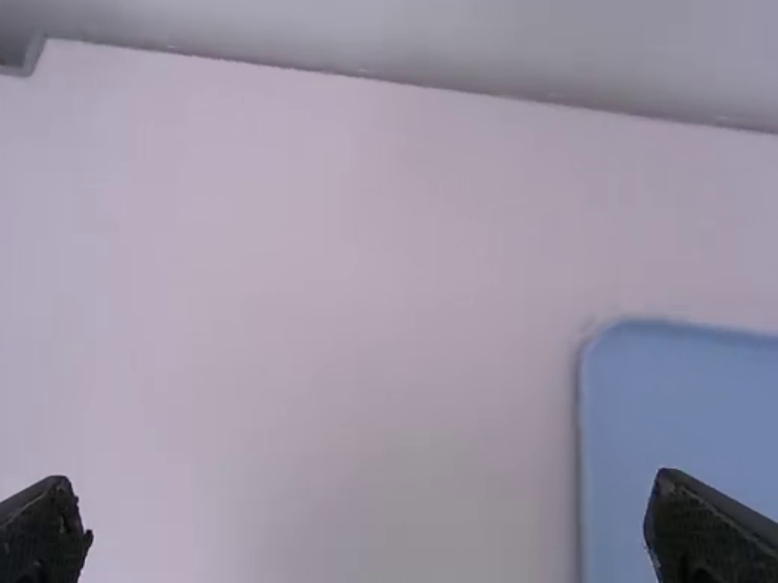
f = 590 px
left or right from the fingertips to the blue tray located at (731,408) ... right
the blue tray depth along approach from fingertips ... 6.7 inches
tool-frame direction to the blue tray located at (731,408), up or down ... down
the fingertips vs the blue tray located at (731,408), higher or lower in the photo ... lower
